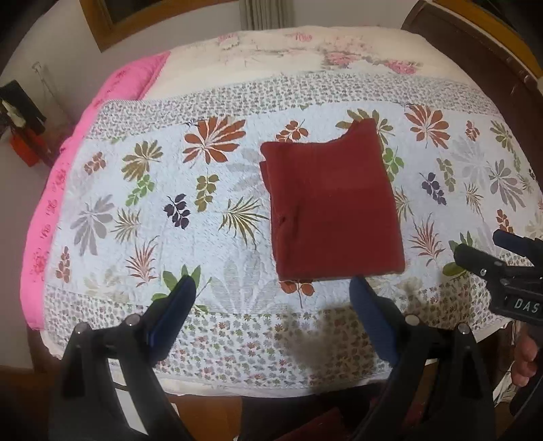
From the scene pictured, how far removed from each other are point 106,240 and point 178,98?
485 millimetres

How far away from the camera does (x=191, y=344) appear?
30.7cm

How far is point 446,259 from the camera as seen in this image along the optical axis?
31.7 cm

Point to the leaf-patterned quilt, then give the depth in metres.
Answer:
[143,190], 0.426 metres

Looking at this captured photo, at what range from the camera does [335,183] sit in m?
0.394

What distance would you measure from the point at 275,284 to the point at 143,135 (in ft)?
1.808

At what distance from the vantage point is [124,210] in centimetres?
40.4

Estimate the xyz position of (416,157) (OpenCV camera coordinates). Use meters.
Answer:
(0.340, -0.157, 0.386)

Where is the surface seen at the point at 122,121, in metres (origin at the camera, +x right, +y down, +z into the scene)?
(-0.500, -0.341, 0.497)

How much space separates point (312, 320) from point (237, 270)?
0.153 meters

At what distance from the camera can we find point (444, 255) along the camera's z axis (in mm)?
320

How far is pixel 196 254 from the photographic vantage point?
363mm

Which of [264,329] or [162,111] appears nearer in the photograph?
[264,329]

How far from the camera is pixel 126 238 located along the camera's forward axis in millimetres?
378

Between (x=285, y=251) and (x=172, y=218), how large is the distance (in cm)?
24.0

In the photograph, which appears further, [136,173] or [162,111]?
[162,111]

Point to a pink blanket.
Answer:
[51,190]

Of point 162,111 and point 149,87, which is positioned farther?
point 149,87

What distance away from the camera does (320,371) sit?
276 millimetres
